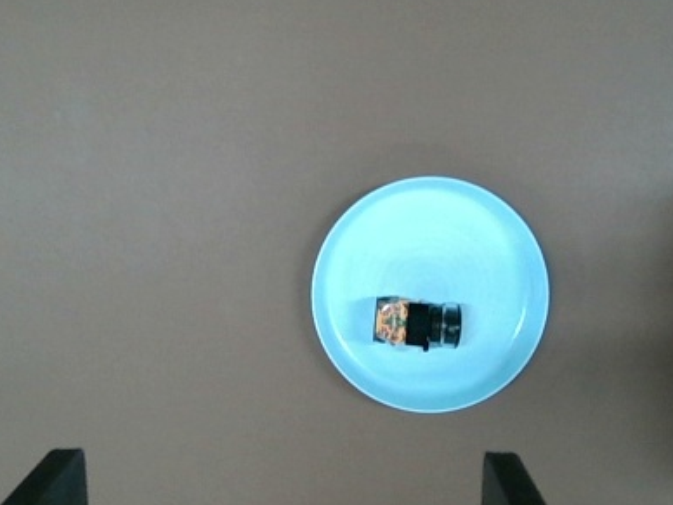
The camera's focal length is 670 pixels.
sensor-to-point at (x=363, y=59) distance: 21.2in
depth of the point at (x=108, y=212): 21.5in
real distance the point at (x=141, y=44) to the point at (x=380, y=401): 13.6in
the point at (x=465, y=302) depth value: 21.4in
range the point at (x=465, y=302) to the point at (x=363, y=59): 8.4in
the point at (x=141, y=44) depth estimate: 21.2in
